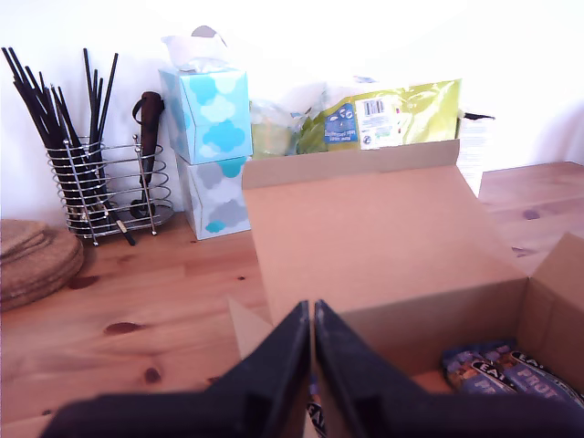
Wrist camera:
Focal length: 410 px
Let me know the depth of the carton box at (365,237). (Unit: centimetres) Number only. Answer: 34.9
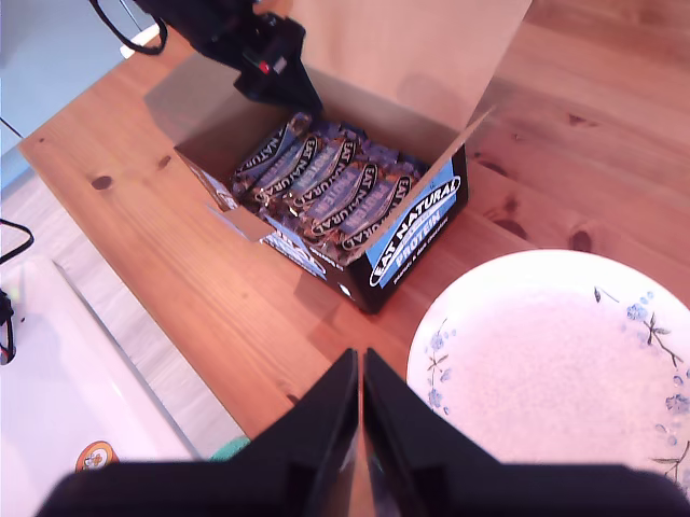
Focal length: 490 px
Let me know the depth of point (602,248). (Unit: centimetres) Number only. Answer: 39.3
